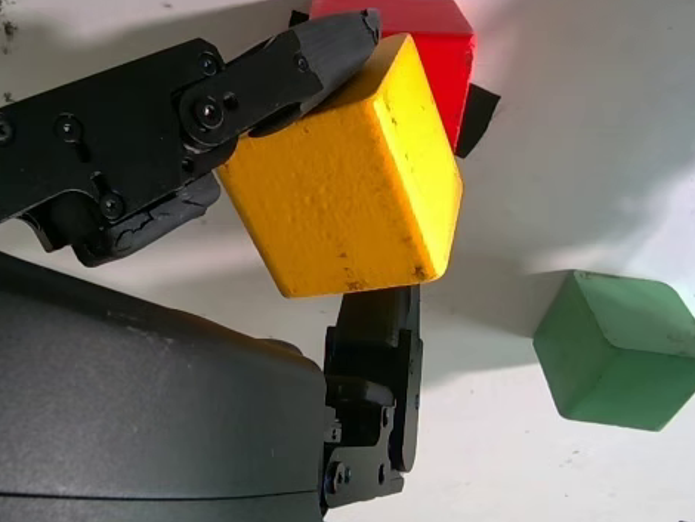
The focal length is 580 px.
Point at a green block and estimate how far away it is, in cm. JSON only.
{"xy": [624, 352], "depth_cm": 23.0}
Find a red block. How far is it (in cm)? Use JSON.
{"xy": [444, 36], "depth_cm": 17.2}
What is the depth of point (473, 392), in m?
0.311
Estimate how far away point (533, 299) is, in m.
0.277
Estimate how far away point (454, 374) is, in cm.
30.6
